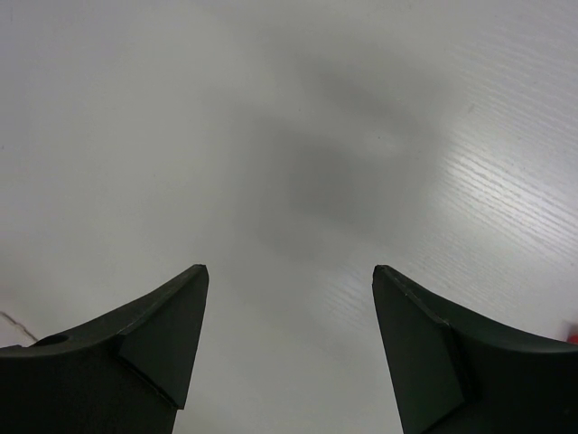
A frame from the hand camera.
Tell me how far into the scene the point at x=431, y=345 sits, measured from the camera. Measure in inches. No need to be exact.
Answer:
3 inches
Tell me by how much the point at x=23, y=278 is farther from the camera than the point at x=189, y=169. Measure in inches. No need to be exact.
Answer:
4 inches
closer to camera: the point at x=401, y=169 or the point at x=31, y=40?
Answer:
the point at x=401, y=169
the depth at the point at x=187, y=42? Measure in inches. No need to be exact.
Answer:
11 inches
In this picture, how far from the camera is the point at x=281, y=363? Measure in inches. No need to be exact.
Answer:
13 inches
